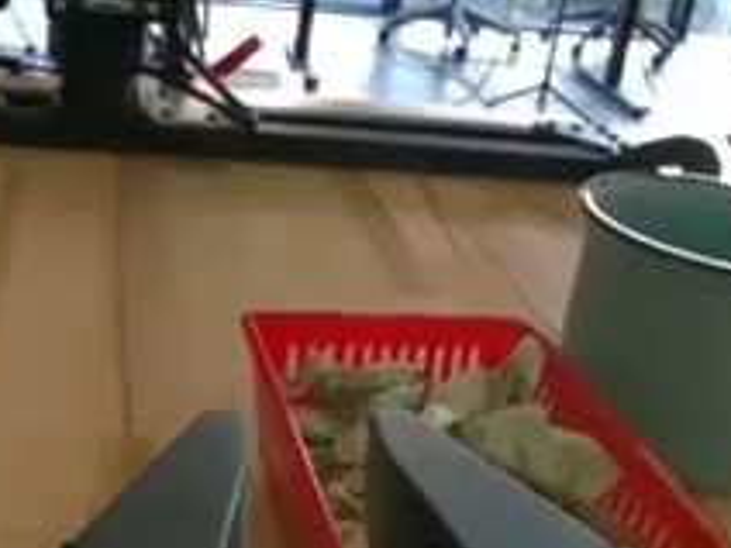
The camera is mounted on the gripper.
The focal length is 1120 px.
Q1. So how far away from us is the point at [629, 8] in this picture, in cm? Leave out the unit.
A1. 453.0

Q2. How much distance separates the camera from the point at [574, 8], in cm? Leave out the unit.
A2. 459.0

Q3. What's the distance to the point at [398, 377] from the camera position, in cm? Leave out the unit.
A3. 38.9

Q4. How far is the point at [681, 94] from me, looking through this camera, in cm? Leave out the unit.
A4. 437.5

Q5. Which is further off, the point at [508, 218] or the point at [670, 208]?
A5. point at [508, 218]

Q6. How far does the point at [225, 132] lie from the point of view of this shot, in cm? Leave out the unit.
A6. 74.6

